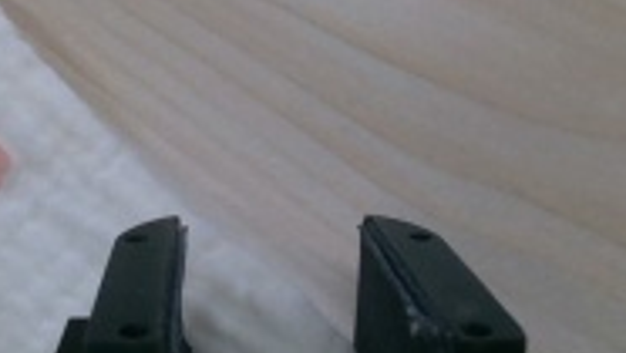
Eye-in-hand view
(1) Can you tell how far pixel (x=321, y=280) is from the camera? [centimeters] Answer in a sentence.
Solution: The depth of pixel (x=321, y=280) is 11.7 cm.
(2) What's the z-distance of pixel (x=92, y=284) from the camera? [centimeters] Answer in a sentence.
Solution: The depth of pixel (x=92, y=284) is 10.1 cm.
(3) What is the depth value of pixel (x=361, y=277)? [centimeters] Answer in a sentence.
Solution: The range from the camera to pixel (x=361, y=277) is 9.3 cm.
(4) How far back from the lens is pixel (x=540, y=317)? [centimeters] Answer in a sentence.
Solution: In this image, the depth of pixel (x=540, y=317) is roughly 11.3 cm.
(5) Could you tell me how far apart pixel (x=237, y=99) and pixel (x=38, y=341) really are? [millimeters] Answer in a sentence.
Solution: The direct distance between pixel (x=237, y=99) and pixel (x=38, y=341) works out to 60 mm.
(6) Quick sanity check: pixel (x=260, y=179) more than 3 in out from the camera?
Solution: yes
